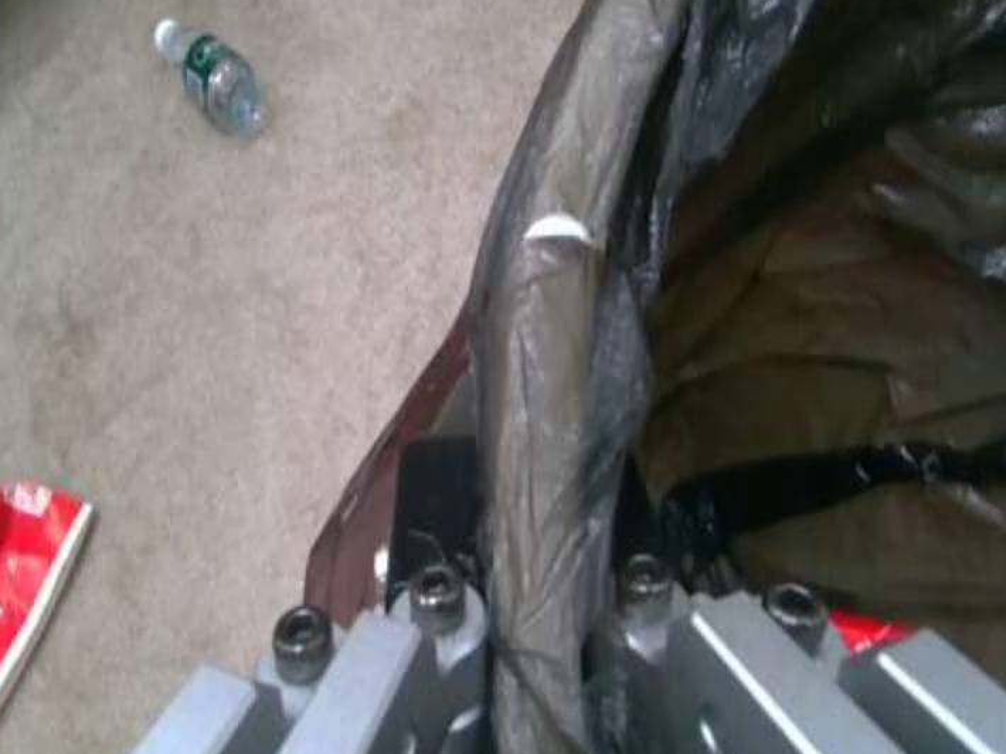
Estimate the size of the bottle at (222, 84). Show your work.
Physical span ≈ 15.3 cm
Edge pixels: (179, 23), (257, 133)
Apparent span = √((257 - 179)² + (133 - 23)²) = 135 px
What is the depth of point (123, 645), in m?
0.505
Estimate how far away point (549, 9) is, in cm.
80.5
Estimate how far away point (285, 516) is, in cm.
54.1
